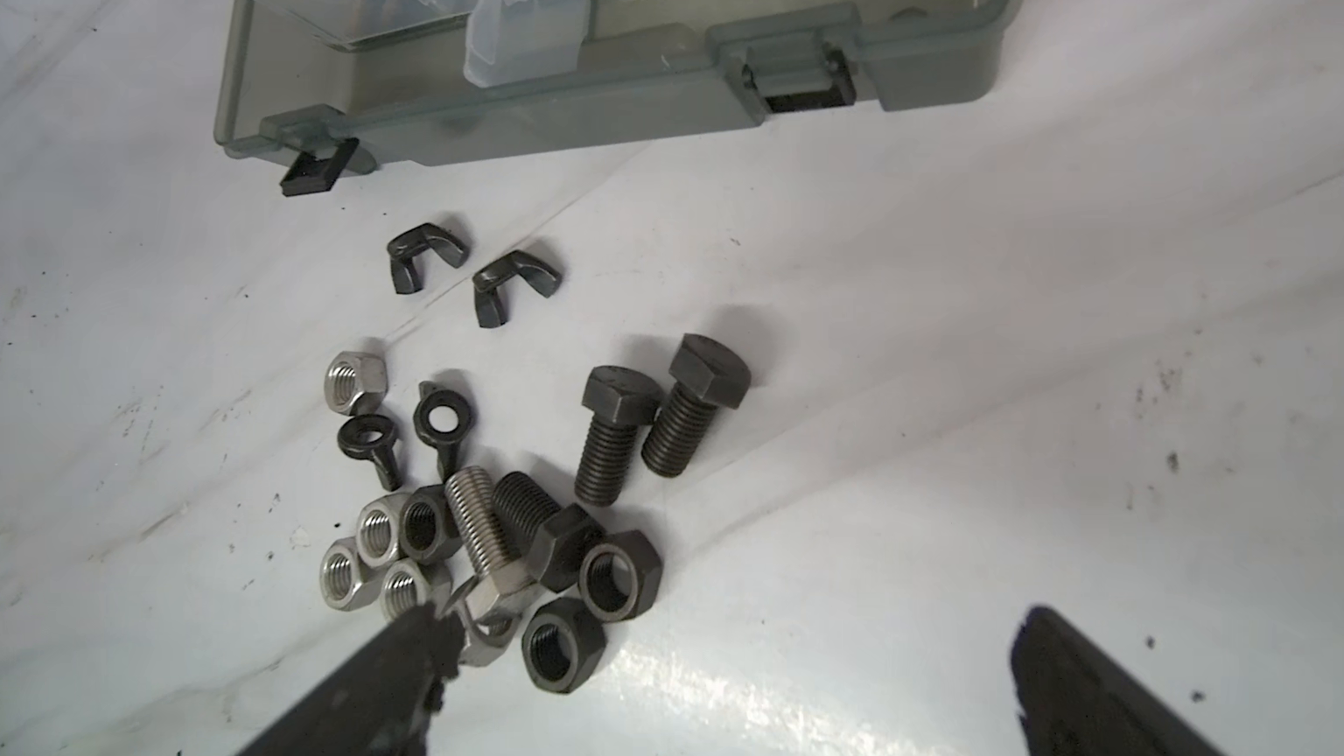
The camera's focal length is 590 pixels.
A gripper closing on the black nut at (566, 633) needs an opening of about 3 cm.
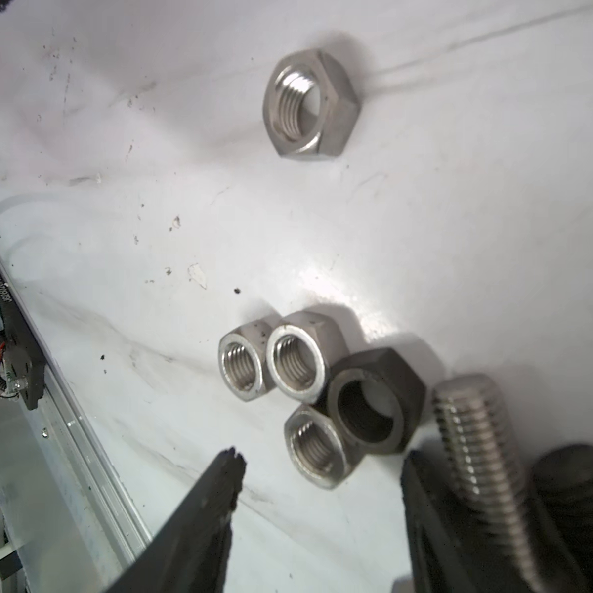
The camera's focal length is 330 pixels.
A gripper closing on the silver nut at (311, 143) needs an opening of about 3 cm.
